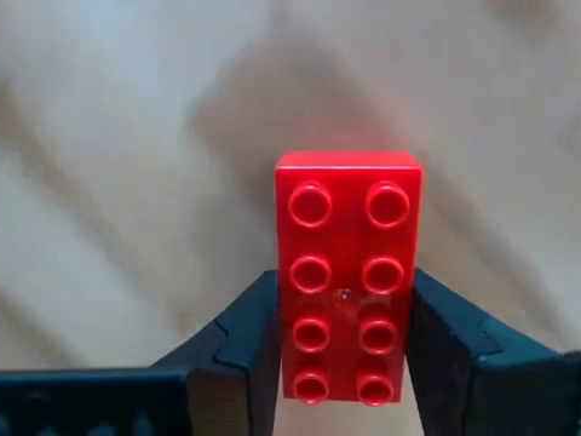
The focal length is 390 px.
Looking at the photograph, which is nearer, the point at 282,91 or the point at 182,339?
the point at 282,91

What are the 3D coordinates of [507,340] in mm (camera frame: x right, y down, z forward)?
(37, 21, 65)

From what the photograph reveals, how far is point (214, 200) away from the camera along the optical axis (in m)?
0.113

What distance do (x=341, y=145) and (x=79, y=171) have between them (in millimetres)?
77

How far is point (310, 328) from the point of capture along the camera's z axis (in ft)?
0.295

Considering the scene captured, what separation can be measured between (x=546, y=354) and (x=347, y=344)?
4.2cm

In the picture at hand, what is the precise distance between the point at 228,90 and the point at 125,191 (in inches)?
1.71

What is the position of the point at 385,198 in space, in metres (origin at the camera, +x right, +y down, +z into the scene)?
(0.019, -0.004, 0.079)

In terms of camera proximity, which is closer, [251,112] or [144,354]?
[251,112]

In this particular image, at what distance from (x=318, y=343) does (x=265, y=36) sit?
0.075m

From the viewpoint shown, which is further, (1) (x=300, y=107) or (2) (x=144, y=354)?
(2) (x=144, y=354)

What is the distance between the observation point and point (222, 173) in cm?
11.1

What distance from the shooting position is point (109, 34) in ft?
0.339

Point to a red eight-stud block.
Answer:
[347,273]

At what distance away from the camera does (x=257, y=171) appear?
109 mm

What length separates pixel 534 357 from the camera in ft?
0.194

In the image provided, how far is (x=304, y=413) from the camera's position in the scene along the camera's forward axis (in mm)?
133

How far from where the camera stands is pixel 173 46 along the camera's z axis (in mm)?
102
